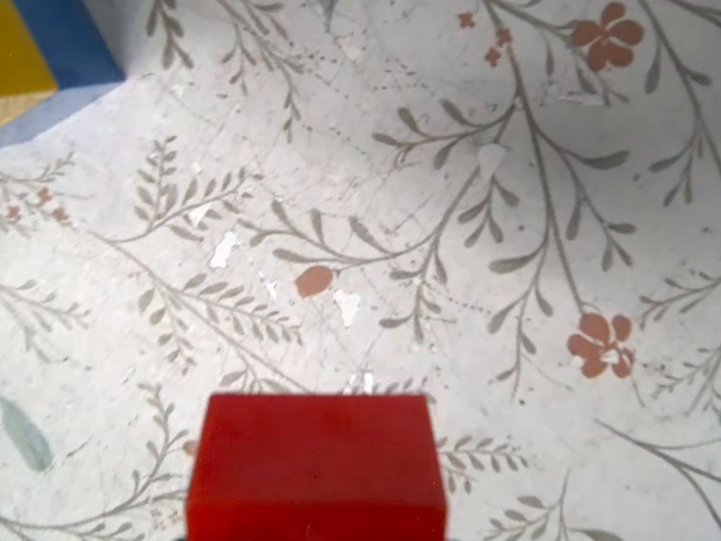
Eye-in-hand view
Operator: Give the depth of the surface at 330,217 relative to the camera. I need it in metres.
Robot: 0.174 metres
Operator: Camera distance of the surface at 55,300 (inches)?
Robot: 7.1 inches
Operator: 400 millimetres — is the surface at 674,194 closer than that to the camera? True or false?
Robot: True
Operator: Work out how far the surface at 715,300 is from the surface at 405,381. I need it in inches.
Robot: 3.4 inches
